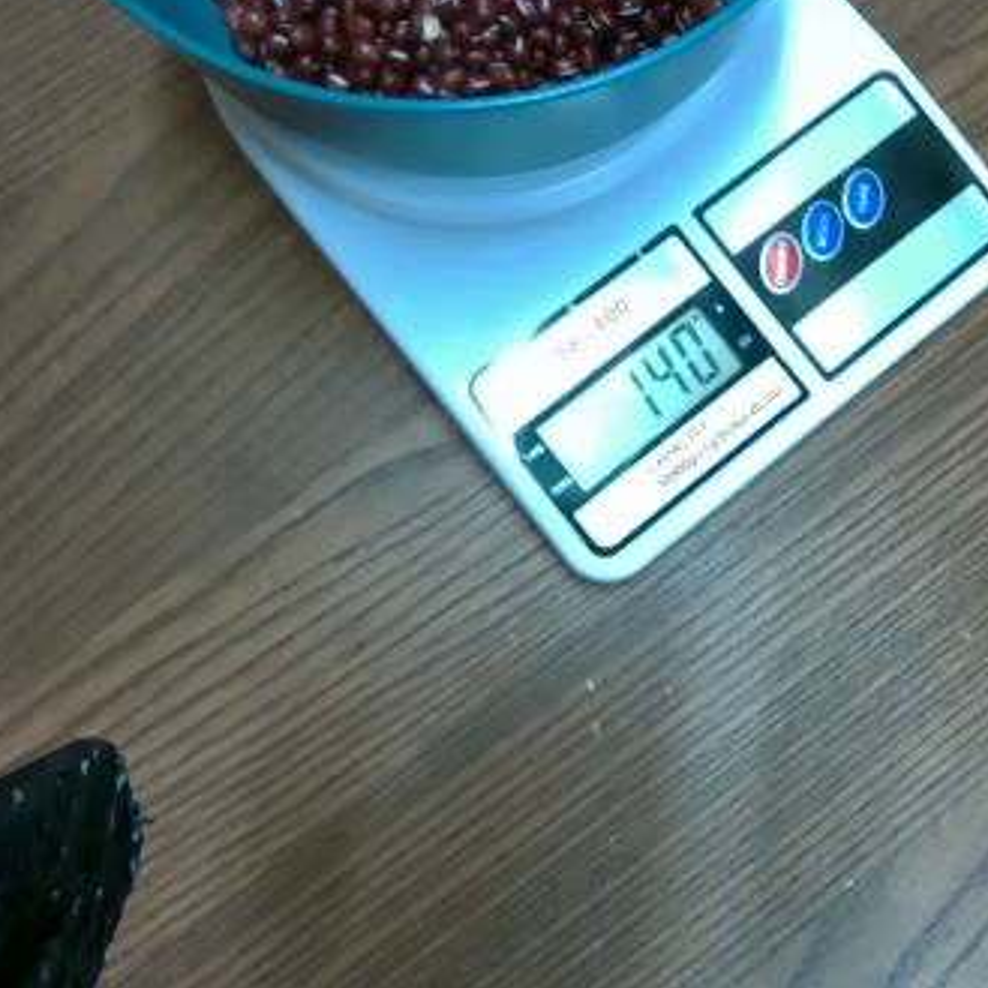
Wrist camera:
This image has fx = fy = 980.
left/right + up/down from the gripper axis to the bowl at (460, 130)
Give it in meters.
I'd say 0.028 m to the left and 0.047 m up.

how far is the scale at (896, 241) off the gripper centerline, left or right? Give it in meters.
About 0.074 m to the right.

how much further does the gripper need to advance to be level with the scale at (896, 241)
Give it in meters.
Looks like 0.182 m.

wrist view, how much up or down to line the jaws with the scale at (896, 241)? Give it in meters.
Jog 0.010 m up.

